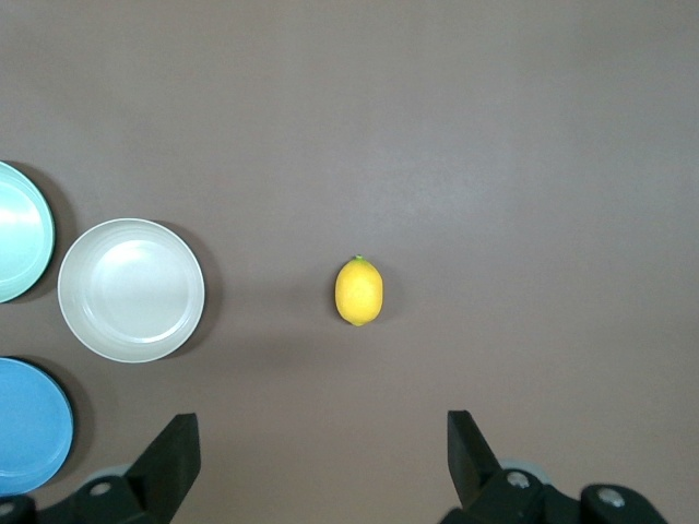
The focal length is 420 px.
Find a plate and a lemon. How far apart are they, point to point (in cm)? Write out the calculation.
Plate: at (129, 275), depth ≈ 58.4 cm
Lemon: at (360, 283), depth ≈ 53.7 cm
Gap in the image plane ≈ 32.1 cm
Depth gap = 58.4 - 53.7 = 4.7 cm
Distance = √(gap in the image plane² + depth gap²) = √(32.1² + 4.7²) = 32.4 cm
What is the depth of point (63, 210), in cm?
58.2
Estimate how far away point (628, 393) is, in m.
0.611
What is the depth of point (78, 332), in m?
0.572
